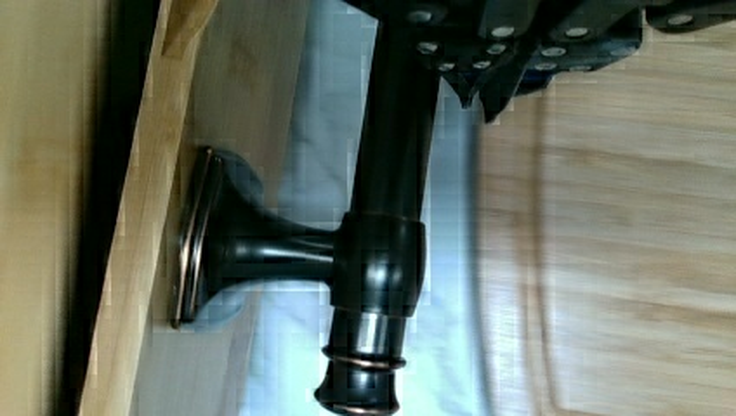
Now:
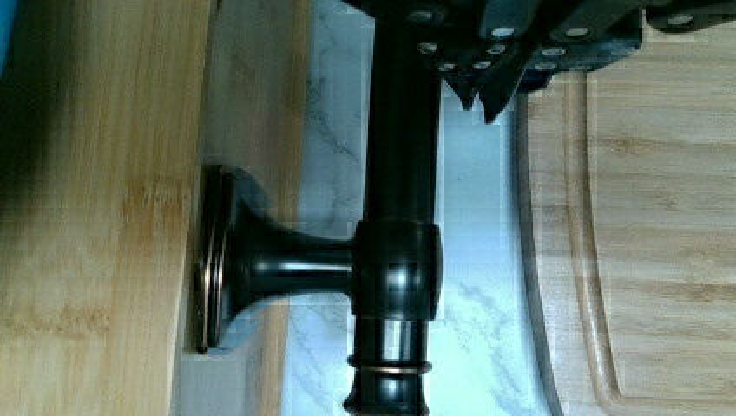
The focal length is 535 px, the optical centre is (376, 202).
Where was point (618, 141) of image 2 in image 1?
[575, 151]
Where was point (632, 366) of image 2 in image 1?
[573, 379]
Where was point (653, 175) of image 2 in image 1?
[607, 188]
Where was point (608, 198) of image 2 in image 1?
[560, 208]
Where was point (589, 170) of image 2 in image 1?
[542, 178]
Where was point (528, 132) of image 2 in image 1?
[485, 138]
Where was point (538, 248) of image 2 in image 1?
[486, 254]
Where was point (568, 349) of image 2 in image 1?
[508, 356]
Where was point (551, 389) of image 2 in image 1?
[487, 395]
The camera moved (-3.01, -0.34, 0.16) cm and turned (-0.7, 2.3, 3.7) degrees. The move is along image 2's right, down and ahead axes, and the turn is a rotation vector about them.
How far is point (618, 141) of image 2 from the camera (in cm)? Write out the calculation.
Match in image 1: (575, 151)
Lens distortion: small
With the camera's turn undone = (575, 151) rotated by (0.7, -2.3, -3.7) degrees = (547, 133)
Parallax in x = 547 - 618 = -71 px
Pixels from centre = 547 - 376 = 171 px
Depth = (focal length * move right - pixels from centre * move ahead) / parallax = (535 * (-3.01) - 171 * 0.16) / (-71) = (-1610.35 - 27.36) / (-71) = -1637.71 / (-71) = 23.1 cm
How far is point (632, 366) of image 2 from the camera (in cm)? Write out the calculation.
Match in image 1: (573, 379)
Lens distortion: small
With the camera's turn undone = (573, 379) rotated by (0.7, -2.3, -3.7) degrees = (559, 357)
Parallax in x = 559 - 632 = -73 px
Pixels from centre = 559 - 376 = 183 px
Depth = (focal length * move right - pixels from centre * move ahead) / parallax = (535 * (-3.01) - 183 * 0.16) / (-73) = (-1610.35 - 29.28) / (-73) = -1639.63 / (-73) = 22.5 cm
